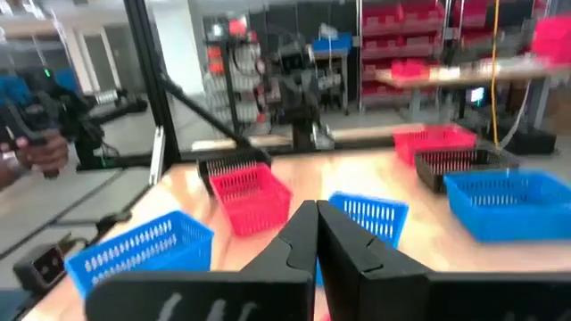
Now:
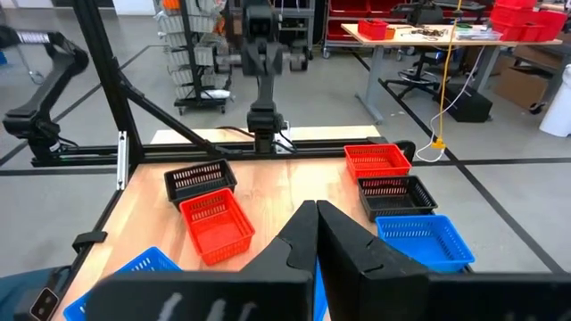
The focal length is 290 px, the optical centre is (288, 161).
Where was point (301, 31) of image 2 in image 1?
[335, 95]
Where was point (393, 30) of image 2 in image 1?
[427, 68]
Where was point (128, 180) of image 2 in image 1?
[161, 175]
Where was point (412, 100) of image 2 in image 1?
hidden
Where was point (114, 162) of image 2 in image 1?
[151, 165]
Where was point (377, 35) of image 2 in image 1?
[412, 71]
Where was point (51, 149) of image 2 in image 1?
[94, 152]
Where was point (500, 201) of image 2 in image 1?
out of view
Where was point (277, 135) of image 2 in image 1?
[316, 132]
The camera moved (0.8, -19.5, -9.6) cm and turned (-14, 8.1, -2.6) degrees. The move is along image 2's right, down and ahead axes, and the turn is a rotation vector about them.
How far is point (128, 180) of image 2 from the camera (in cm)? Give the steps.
Same point in image 1: (161, 175)
Lens distortion: small
Corrected for the turn = (161, 175) rotated by (14, -8.1, 2.6) degrees = (106, 94)
Disparity in y = 94 - 180 = -86 px
Pixels from centre = 94 - 161 = -67 px
Depth = (focal length · move down - pixels from centre · move ahead) / disparity = (290 · (-19.5) - (-67) · (-9.6)) / (-86) = (-5655 - 643.2) / (-86) = -6298.2 / (-86) = 73.2 cm
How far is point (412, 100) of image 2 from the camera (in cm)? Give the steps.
Same point in image 1: hidden, so can't triangulate
Depth ≈ 313.3 cm
